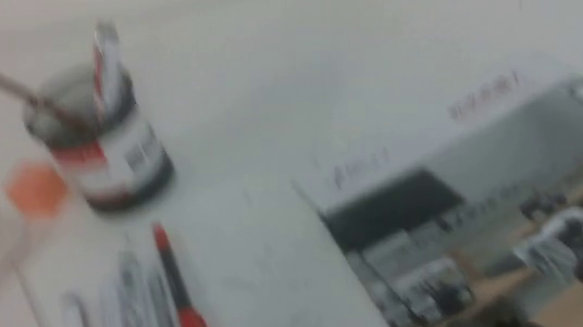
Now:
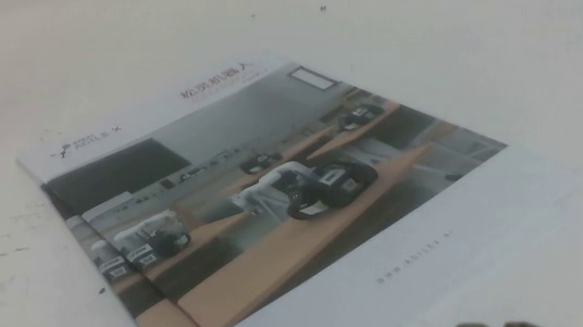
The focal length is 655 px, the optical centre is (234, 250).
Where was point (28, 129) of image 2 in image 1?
[299, 145]
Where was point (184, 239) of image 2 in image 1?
[467, 295]
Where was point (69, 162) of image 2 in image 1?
[342, 189]
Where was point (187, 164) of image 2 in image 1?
[463, 201]
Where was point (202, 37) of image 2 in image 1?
[468, 32]
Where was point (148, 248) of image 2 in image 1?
[431, 300]
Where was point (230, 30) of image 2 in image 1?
[498, 24]
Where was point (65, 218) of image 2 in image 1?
[346, 255]
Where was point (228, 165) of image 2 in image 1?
[508, 207]
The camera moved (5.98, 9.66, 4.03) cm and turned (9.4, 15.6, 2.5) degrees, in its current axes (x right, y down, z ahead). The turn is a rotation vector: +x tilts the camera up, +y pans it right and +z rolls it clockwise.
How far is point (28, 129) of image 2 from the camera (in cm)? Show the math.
Match in image 1: (299, 145)
Lens distortion: small
Without the rotation = (299, 145) rotated by (-9.4, -15.6, -2.5) degrees = (117, 255)
Shift in y = 255 - 129 = 126 px
Pixels from centre = 255 - 250 = 5 px
Depth = (focal length * move down - pixels from centre * move ahead) / shift = (655 * 9.66 - 5 * 4.03) / 126 = (6327.3 - 20.15) / 126 = 6307.15 / 126 = 50.1 cm
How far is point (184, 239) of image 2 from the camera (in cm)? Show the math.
Match in image 1: (467, 295)
Lens distortion: small
Without the rotation = (467, 295) rotated by (-9.4, -15.6, -2.5) degrees = (286, 394)
Shift in y = 394 - 239 = 155 px
Pixels from centre = 394 - 250 = 144 px
Depth = (focal length * move down - pixels from centre * move ahead) / shift = (655 * 9.66 - 144 * 4.03) / 155 = (6327.3 - 580.32) / 155 = 5746.98 / 155 = 37.1 cm
